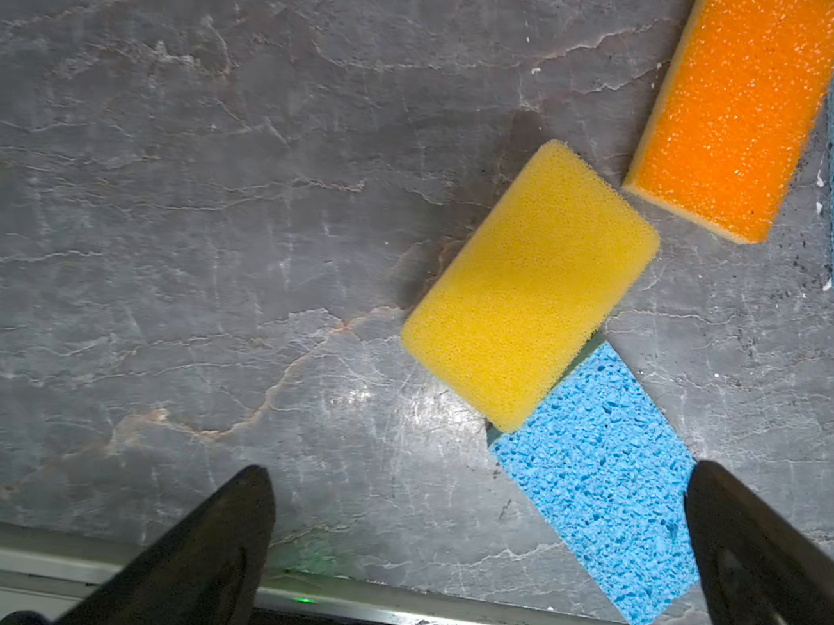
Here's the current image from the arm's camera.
To keep a tool well away from the thick yellow sponge at <561, 248>, on which side of the orange sponge at <770, 27> should it wait, left or right in the image?
right
Does nudging the orange sponge at <770, 27> toward the left edge of the picture mean closing in on the thick yellow sponge at <561, 248> sideways?
yes
